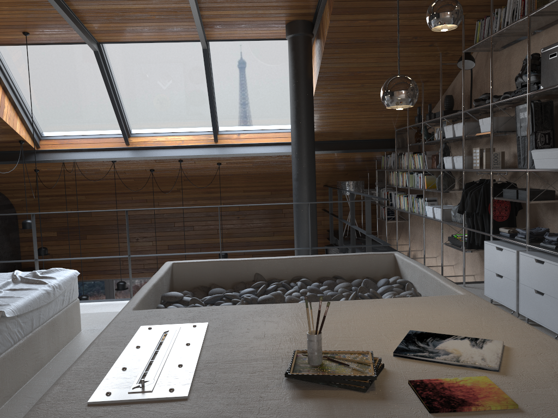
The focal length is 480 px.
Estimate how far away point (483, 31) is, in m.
4.568
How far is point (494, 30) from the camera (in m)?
4.284
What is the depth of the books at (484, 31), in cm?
450.2
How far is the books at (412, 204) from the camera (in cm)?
661.6
